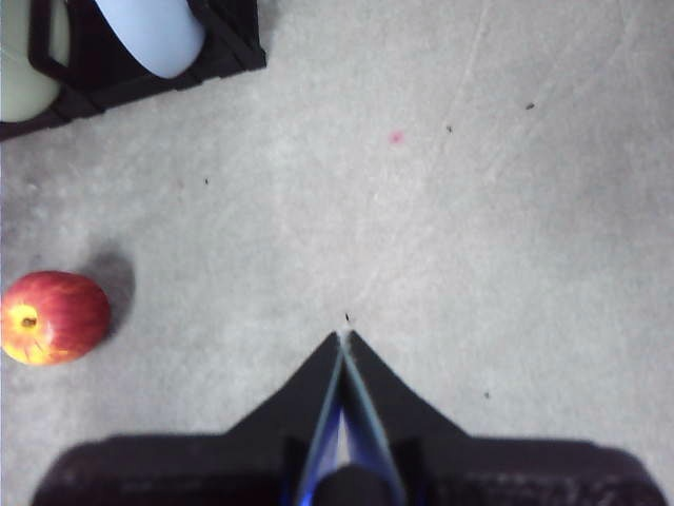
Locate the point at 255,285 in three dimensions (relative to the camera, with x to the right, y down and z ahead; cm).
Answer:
(-6.8, 2.6, 36.0)

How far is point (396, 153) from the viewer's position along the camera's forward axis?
1.112 feet

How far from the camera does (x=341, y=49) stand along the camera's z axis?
366 millimetres

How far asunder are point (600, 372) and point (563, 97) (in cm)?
17.2

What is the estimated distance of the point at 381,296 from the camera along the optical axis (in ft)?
1.07

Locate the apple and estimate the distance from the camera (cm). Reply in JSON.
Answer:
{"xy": [53, 317], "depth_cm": 34.6}

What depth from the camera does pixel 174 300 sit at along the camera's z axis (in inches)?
15.02

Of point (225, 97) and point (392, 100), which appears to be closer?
point (392, 100)

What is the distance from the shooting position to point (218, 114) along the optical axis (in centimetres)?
39.5

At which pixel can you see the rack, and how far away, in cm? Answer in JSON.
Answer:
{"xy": [222, 54], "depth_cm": 37.1}

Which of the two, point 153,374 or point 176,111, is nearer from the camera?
point 153,374

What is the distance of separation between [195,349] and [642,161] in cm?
33.2

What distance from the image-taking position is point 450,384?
0.30 meters

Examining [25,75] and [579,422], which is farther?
[25,75]

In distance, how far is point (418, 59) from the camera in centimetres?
34.4

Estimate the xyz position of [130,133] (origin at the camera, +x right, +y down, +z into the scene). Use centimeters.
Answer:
(-19.1, -10.5, 42.4)

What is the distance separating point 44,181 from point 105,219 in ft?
0.29

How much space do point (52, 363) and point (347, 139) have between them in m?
0.28

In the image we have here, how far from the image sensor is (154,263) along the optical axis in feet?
1.29
